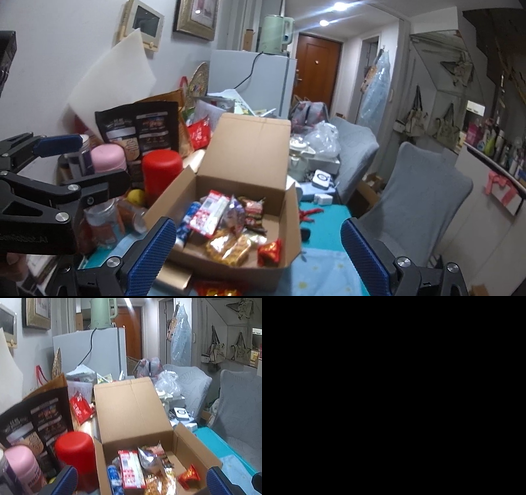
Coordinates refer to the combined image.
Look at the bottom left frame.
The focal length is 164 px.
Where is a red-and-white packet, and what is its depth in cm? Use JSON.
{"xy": [131, 473], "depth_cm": 40.9}
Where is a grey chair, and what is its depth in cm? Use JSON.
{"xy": [244, 415], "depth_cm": 91.9}
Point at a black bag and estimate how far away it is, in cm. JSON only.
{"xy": [35, 426], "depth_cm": 37.1}
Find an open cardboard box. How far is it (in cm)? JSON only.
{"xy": [133, 423], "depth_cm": 51.8}
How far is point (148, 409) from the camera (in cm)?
55.8
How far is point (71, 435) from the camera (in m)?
0.391
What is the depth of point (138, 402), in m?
0.568
